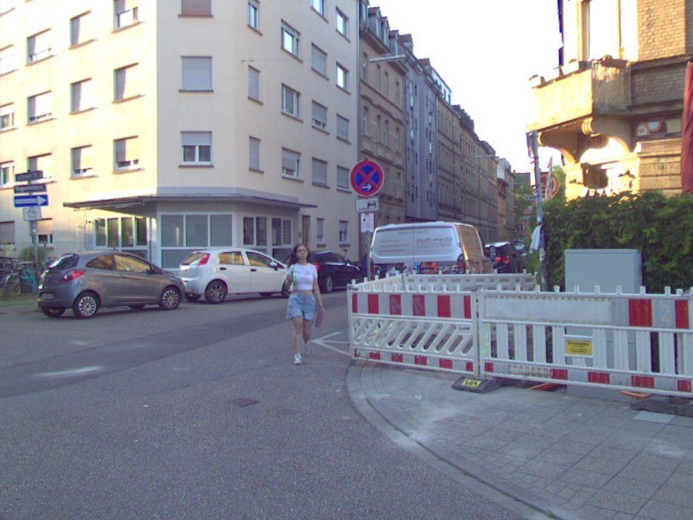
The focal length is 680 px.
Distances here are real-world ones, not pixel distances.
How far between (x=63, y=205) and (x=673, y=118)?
969 inches

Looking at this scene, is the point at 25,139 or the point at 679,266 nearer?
the point at 679,266

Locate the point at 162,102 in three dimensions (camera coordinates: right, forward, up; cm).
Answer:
(-691, 2488, 574)

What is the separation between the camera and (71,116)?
28.6 meters

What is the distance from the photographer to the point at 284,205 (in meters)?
27.5

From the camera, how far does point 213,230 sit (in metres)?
25.3

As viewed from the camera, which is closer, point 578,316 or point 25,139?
point 578,316

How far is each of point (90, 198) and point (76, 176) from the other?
1.76 m

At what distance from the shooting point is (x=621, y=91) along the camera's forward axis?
14260 millimetres

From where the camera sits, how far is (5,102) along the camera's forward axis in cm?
3260

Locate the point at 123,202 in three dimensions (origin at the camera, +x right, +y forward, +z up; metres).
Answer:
(-8.26, 24.60, 2.07)

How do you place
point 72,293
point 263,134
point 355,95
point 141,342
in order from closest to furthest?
point 141,342, point 72,293, point 263,134, point 355,95

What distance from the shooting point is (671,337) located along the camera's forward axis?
7.18 m

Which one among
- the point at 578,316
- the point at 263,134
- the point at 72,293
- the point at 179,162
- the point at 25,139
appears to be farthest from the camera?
the point at 25,139

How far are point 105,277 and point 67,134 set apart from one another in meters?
16.4

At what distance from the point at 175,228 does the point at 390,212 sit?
958 inches

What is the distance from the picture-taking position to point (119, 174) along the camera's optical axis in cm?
2639

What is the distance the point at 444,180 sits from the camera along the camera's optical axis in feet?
221

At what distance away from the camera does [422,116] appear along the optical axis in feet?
192

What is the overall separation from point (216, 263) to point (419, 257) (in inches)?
321

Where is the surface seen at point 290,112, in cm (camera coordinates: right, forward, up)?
(-260, 3069, 660)

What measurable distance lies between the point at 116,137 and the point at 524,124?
17109mm

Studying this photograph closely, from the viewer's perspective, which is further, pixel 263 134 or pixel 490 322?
pixel 263 134
